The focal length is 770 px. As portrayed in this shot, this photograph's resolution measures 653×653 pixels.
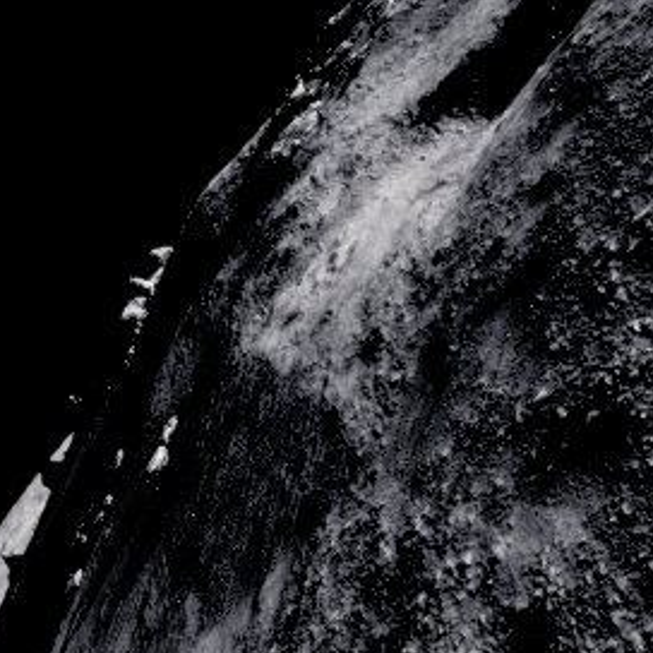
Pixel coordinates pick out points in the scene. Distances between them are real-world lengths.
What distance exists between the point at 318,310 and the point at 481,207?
6.06m

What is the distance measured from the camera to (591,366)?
443 cm

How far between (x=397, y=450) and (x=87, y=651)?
15086 millimetres

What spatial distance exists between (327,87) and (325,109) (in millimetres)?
2082

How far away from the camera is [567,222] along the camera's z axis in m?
5.77

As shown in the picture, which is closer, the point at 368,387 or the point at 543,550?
the point at 543,550

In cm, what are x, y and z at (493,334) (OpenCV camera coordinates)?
(137, 4, 620)

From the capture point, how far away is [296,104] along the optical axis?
1354 inches

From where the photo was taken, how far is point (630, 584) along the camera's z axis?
3332 mm

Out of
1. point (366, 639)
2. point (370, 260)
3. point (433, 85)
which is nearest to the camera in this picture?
point (366, 639)

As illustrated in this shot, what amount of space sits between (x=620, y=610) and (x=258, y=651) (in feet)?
18.0

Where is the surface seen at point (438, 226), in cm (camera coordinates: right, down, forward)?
(153, -138, 1020)

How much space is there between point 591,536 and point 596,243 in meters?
2.13

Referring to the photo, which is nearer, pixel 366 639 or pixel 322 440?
pixel 366 639

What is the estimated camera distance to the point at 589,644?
11.3 feet

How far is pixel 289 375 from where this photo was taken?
1274 cm

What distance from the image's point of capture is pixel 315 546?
8.13m

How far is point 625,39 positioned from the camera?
6.50 m

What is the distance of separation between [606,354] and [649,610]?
1.54m

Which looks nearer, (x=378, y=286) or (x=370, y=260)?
(x=378, y=286)

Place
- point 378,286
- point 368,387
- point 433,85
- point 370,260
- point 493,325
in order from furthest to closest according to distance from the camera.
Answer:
point 433,85, point 370,260, point 378,286, point 368,387, point 493,325

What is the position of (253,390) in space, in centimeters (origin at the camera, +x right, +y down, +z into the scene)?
(-126, 103, 1511)

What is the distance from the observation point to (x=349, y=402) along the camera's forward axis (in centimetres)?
932
